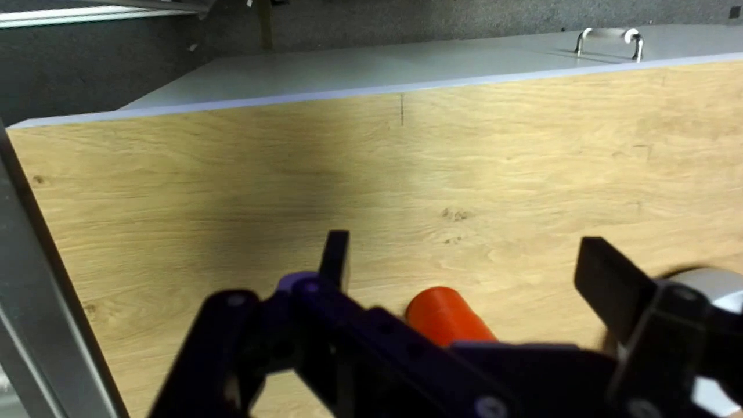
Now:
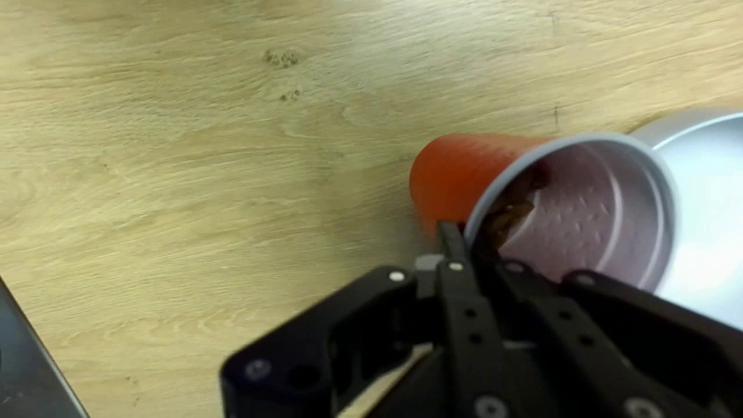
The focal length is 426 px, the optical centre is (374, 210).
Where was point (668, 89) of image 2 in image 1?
[690, 250]
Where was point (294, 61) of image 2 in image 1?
[463, 217]
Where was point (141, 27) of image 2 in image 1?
[349, 183]
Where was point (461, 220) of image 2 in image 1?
moved
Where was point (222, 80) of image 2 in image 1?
[403, 226]
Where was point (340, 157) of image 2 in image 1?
[476, 283]
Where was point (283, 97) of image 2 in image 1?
[447, 241]
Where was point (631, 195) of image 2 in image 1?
out of view
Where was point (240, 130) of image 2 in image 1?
[405, 262]
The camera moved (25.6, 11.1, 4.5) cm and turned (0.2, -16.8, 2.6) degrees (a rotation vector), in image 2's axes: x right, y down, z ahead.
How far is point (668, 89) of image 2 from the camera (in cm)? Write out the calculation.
In image 1: (690, 250)
Lens distortion: small
Without the rotation = (690, 250) rotated by (-0.2, 16.8, -2.6) degrees = (949, 243)
Parallax in x = 949 − 668 = 281 px
Pixels from centre = 949 − 374 = 575 px
Depth = (focal length × move right − pixels from centre × move ahead) / parallax = (426 × 25.6 − 575 × 4.5) / 281 = (10905.6 − 2587.5) / 281 = 8318.1 / 281 = 29.6 cm
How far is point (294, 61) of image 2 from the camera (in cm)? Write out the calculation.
In image 1: (463, 217)
Lens distortion: small
Without the rotation = (463, 217) rotated by (-0.2, 16.8, -2.6) degrees = (607, 212)
Parallax in x = 607 − 294 = 313 px
Pixels from centre = 607 − 374 = 233 px
Depth = (focal length × move right − pixels from centre × move ahead) / parallax = (426 × 25.6 − 233 × 4.5) / 313 = (10905.6 − 1048.5) / 313 = 9857.1 / 313 = 31.5 cm
